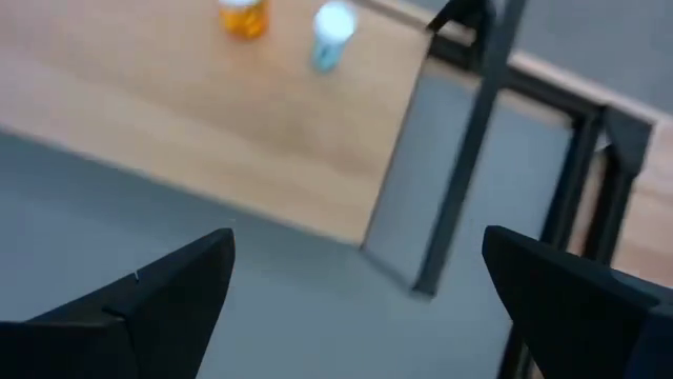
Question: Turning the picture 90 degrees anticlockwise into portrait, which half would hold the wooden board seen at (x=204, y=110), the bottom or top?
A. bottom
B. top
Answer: A.

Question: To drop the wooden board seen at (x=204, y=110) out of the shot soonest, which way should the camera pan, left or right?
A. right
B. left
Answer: A.

